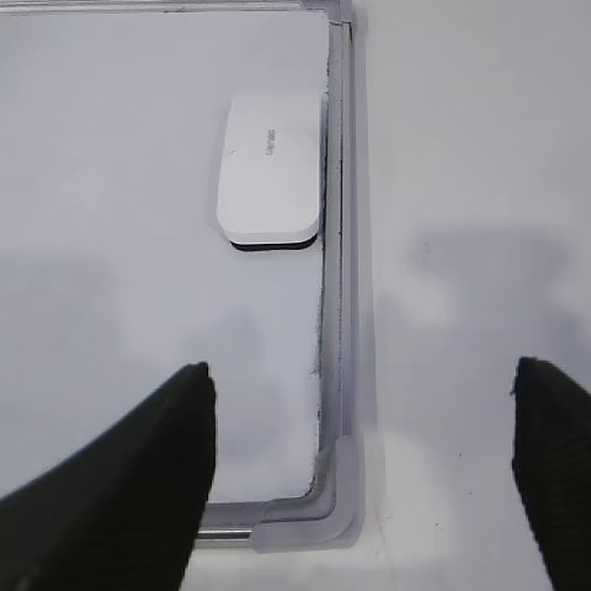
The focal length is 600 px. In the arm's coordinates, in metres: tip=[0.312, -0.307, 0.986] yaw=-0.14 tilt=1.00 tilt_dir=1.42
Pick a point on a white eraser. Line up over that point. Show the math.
White eraser: at (271, 165)
Where the gripper would land: (350, 552)
Offset right in the image ≈ -0.050 m
Offset up in the image ≈ 0.227 m
Image right, in the arm's axes = (cos(yaw), sin(yaw)) = (cos(-0.14), sin(-0.14)) = (0.990, -0.140)
Image up, in the arm's axes = (-sin(yaw), cos(yaw)) = (0.140, 0.990)
Move = offset right × image right + offset up × image up = -0.050 × (0.990, -0.140) + 0.227 × (0.140, 0.990) = (-0.018, 0.232) m
Target = tip + move = (0.312, -0.307) + (-0.018, 0.232) = (0.294, -0.075) m
Length of the move = √((-0.018)² + 0.232²) = 0.233 m
Lined up to begin with (within 0.02 m)? 0.233 ≥ 0.02, so no
